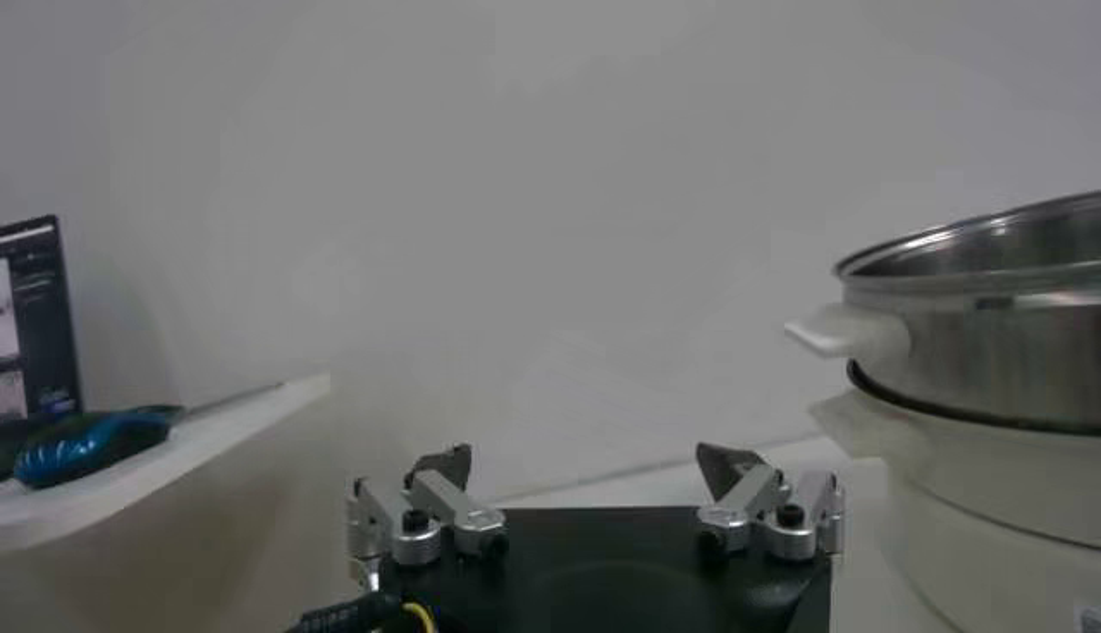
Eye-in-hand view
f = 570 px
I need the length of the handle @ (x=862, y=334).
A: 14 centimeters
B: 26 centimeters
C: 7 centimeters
C
